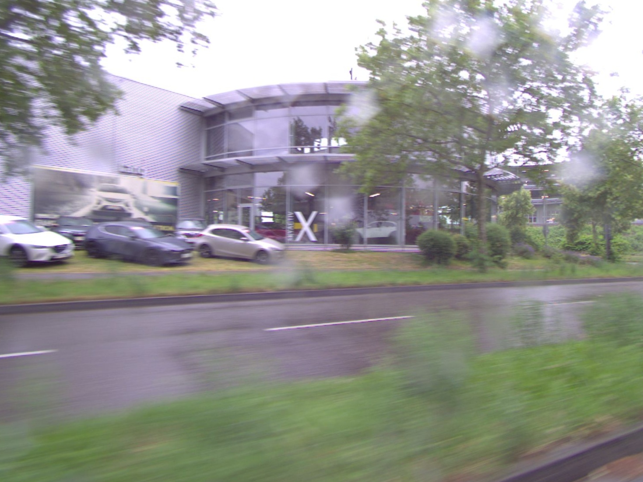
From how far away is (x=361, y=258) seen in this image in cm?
2092

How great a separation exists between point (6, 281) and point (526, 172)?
16460 mm

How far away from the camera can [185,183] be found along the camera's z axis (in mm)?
28512

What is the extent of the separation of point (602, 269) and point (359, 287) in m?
11.7

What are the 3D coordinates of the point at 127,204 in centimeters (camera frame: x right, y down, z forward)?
(-1151, -212, 2578)

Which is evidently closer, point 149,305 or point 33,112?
point 149,305

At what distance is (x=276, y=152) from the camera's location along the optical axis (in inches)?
952

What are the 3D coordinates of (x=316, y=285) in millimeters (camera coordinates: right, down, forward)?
(-121, 1098, 11082)

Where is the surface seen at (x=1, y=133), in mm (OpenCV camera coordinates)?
(-8951, -2899, 12166)

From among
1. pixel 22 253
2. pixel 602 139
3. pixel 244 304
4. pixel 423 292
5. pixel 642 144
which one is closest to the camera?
pixel 244 304

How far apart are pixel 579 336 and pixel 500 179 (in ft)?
91.5

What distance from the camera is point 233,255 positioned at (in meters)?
19.5

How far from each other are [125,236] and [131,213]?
10190 mm

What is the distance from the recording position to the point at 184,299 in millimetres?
9350

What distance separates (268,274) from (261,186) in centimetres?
2148

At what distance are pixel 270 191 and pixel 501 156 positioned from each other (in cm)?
2554

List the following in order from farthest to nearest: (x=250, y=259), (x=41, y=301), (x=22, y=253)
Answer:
(x=250, y=259) → (x=22, y=253) → (x=41, y=301)

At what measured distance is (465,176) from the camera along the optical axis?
2802 cm

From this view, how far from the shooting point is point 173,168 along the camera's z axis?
2798cm

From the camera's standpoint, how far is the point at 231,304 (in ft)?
32.6

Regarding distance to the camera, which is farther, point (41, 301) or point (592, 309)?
point (41, 301)

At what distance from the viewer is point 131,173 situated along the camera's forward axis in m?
26.0
